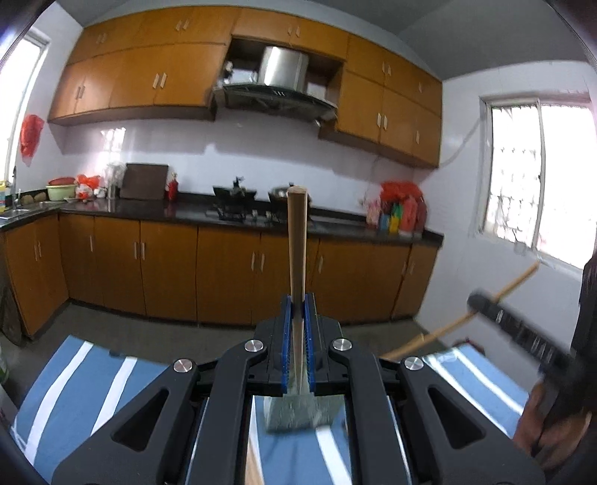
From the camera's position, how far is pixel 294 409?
0.281 metres

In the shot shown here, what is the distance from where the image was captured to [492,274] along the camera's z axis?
1.256 metres

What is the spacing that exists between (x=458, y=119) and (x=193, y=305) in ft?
8.845

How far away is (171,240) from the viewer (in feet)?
4.051

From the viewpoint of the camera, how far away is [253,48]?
1302 mm

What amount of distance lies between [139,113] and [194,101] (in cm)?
54.7

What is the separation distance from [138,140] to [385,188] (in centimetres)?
231.7

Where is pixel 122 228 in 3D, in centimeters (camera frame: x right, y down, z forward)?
(-108.0, -8.3, 112.3)

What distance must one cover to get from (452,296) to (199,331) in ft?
6.646

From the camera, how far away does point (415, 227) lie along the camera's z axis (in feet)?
6.362

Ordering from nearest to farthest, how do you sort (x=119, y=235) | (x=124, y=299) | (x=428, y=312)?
(x=119, y=235)
(x=124, y=299)
(x=428, y=312)

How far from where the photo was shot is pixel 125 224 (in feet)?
3.685

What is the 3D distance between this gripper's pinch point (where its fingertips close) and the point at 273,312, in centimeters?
150.2

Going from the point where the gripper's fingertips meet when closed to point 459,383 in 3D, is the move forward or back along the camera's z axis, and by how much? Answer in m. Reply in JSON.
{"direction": "forward", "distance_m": 0.300}

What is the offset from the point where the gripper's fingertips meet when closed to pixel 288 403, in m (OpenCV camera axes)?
(-0.012, 0.197, 0.141)

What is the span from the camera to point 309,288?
5.131 feet

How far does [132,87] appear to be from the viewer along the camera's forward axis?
1.039m

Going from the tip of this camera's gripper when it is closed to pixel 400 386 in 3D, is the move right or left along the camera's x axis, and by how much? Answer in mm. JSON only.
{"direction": "right", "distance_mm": 34}

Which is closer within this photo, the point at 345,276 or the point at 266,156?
the point at 345,276

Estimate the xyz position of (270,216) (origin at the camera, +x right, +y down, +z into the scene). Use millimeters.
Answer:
(-185, -179, 1564)

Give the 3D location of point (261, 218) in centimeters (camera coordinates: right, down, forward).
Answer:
(-23.7, -15.8, 150.2)

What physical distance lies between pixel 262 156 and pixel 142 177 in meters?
1.028

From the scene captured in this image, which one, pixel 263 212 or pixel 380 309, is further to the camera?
pixel 380 309

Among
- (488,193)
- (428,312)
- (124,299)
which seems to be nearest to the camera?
(124,299)

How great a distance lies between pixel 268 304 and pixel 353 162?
1458 mm

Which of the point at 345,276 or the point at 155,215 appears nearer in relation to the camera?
the point at 155,215

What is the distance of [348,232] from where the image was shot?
1608 millimetres
